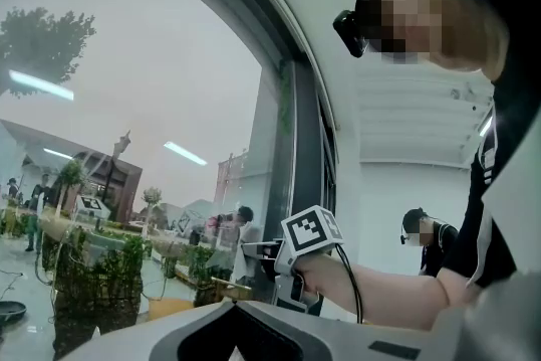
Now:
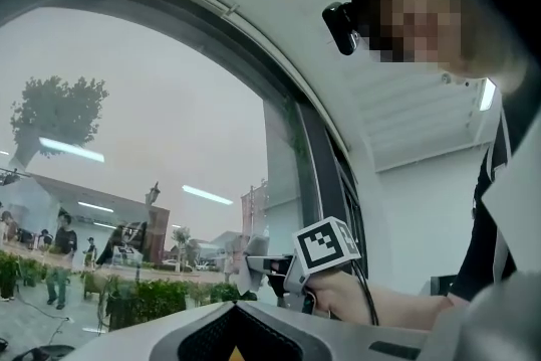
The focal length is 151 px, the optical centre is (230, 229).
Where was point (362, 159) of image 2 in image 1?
[349, 142]
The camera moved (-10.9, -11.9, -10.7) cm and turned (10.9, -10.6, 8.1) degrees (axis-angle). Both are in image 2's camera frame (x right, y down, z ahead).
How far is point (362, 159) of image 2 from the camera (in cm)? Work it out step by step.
Same point in image 1: (349, 142)
Lens distortion: too large to triangulate
Depth by eye: about 126.4 cm
